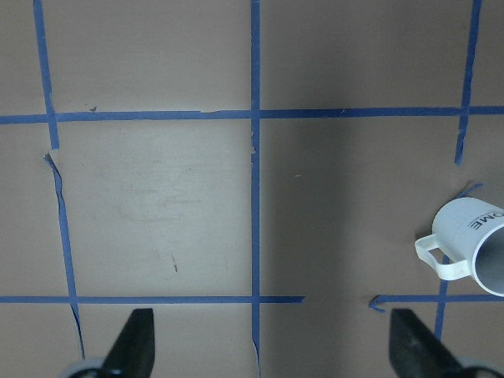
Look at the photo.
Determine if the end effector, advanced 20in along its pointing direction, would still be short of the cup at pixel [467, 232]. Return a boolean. False
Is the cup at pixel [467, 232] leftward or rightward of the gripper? right
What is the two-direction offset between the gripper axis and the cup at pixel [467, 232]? 9.0in to the right; 1.0in down
